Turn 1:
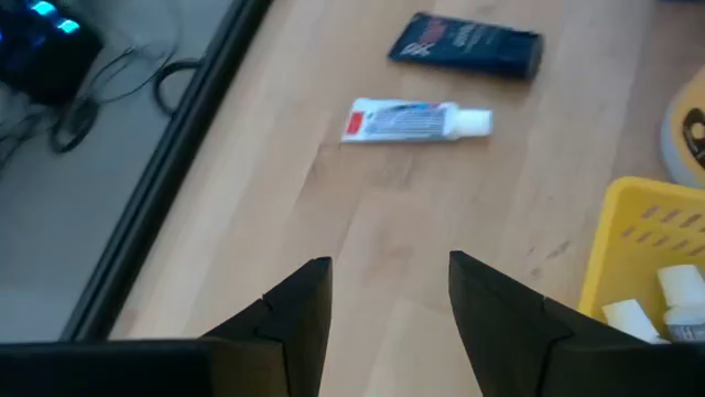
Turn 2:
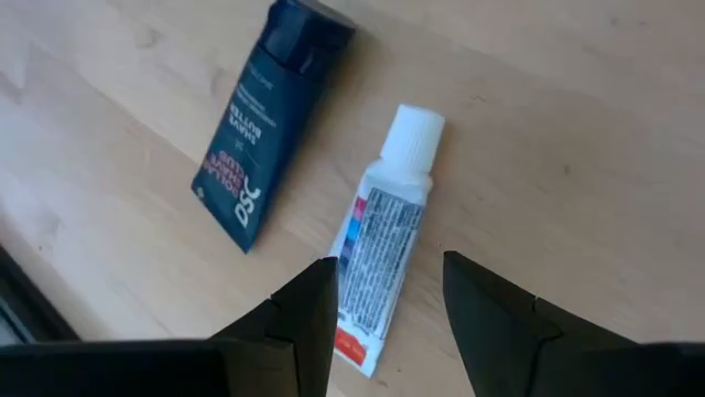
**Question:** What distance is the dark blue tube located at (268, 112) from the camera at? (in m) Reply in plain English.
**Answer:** The dark blue tube located at (268, 112) is at a depth of 0.129 m.

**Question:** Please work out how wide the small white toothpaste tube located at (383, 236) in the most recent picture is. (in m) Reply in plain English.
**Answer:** To grasp the small white toothpaste tube located at (383, 236) in the most recent picture, the gripper must open about 0.026 m.

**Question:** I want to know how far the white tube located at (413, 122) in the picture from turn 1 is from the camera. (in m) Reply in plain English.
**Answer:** The white tube located at (413, 122) in the picture from turn 1 lies at roughly 0.235 m from the camera.

